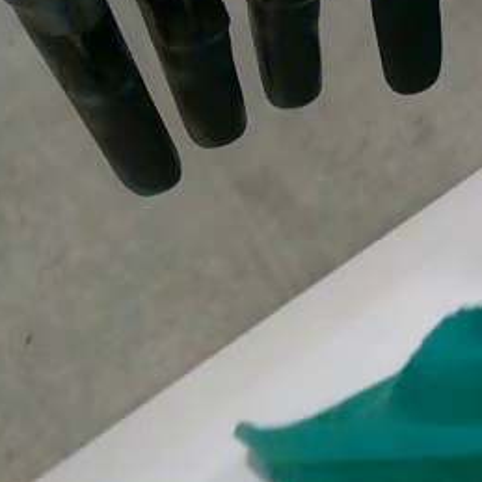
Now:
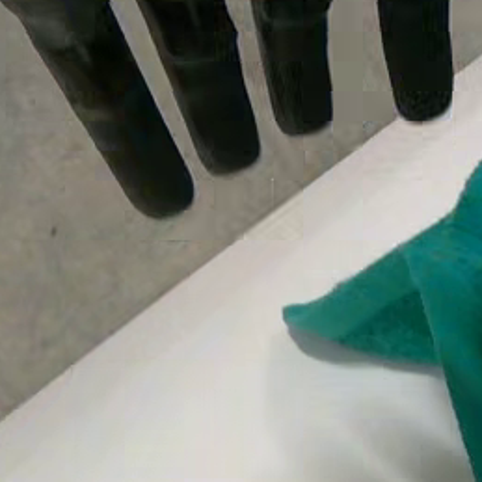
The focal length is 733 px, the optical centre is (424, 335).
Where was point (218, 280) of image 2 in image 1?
[194, 396]
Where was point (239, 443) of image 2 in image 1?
out of view
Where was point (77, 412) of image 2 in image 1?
out of view
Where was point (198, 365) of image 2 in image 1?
out of view
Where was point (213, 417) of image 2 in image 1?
out of view
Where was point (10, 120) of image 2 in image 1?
out of view
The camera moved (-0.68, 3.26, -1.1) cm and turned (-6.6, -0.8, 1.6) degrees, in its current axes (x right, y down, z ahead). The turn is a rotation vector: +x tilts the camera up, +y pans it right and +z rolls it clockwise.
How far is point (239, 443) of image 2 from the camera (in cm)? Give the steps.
Same point in image 1: out of view, so can't triangulate
Depth: about 36.3 cm
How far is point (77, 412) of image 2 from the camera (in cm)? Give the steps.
Same point in image 1: out of view, so can't triangulate
Depth: about 53.2 cm
